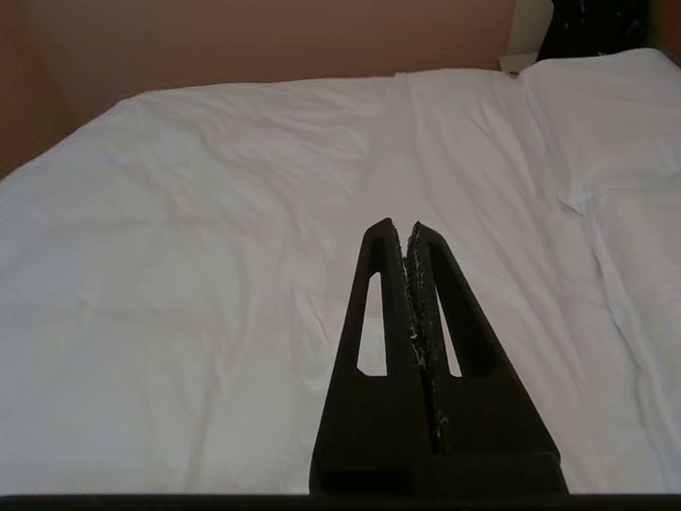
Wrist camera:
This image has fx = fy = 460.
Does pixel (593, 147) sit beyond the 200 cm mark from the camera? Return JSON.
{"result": false}
